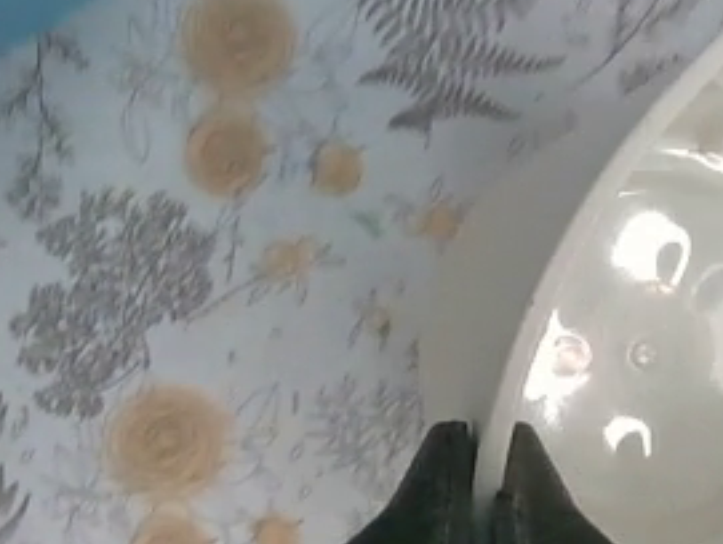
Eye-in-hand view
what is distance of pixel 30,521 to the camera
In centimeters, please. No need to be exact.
About 38 centimeters.

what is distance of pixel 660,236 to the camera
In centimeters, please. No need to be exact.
About 25 centimeters.

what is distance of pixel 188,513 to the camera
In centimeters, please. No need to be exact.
About 39 centimeters.

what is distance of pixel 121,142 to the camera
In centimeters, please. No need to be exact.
About 38 centimeters.

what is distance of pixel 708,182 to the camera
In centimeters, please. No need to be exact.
About 25 centimeters.

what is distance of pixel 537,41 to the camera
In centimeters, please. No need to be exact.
About 39 centimeters.

